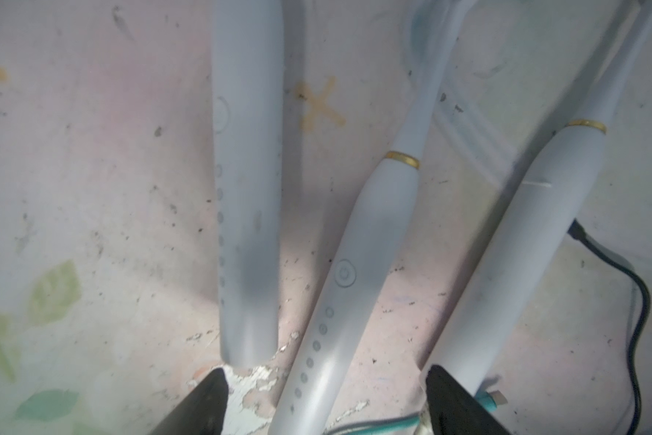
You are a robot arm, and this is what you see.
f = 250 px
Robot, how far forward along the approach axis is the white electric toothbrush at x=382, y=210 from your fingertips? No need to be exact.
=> It's 0.03 meters.
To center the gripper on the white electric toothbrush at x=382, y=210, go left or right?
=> Right, that's it.
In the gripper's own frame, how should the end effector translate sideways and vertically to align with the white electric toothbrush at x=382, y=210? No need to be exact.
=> Go 0.02 meters to the right and 0.05 meters up.
